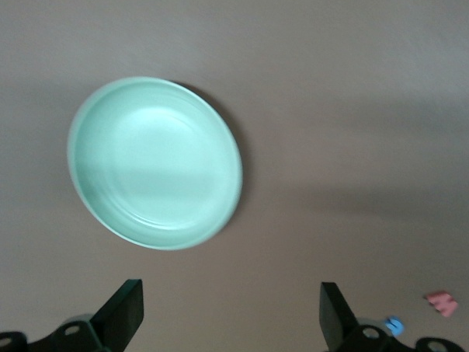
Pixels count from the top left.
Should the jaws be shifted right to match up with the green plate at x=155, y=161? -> no
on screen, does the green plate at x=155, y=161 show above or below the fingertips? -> above
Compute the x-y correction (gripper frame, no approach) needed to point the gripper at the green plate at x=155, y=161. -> 10.3 centimetres to the left, 7.1 centimetres up
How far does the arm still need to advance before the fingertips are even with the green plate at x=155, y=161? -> ~20.0 centimetres
